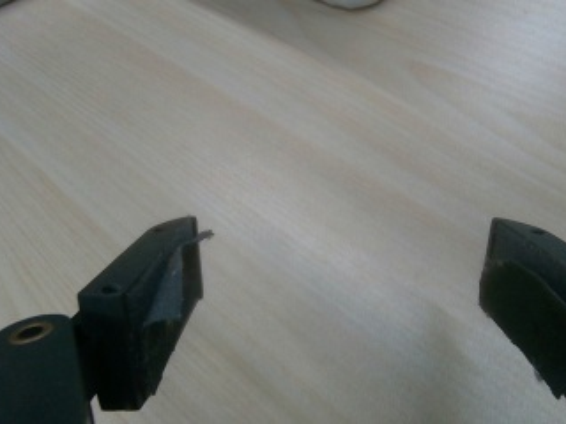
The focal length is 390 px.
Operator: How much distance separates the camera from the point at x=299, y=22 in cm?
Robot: 20.5
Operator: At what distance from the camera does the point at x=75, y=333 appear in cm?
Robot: 6.5
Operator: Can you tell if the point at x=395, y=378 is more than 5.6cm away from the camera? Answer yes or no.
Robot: yes
